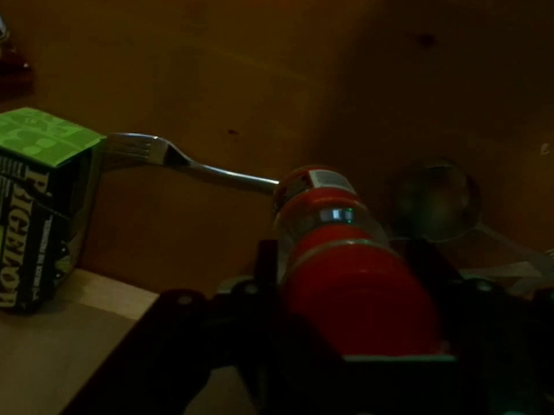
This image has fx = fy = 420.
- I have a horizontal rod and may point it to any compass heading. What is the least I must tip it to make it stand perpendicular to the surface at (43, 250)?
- 77 degrees
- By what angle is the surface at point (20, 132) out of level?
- 89 degrees
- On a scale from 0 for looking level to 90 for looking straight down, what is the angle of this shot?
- 68 degrees
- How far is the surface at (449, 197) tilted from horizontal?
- 8 degrees
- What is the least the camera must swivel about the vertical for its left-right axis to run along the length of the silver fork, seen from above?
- 7 degrees
